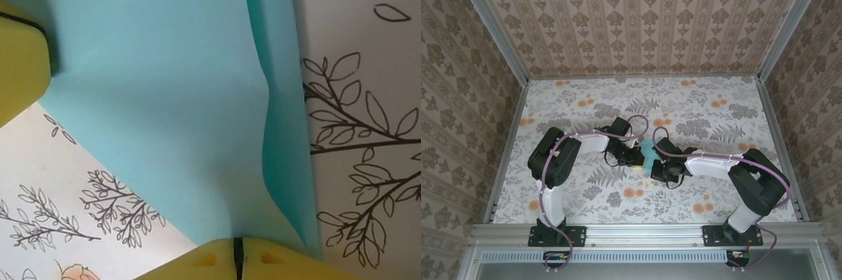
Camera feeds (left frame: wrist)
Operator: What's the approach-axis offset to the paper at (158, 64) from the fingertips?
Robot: 1.1 centimeters from the fingertips.
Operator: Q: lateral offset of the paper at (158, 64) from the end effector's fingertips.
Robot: Something like 1.7 centimeters left.
